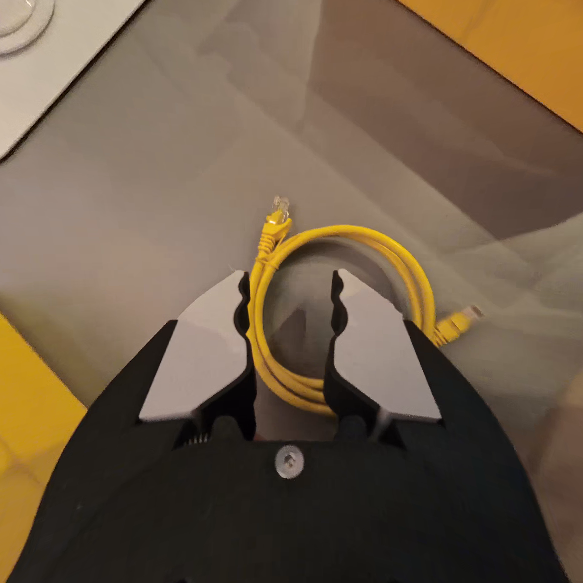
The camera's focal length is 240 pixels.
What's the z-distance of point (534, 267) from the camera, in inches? 6.5 in
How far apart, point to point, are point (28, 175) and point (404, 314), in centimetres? 29.4 cm
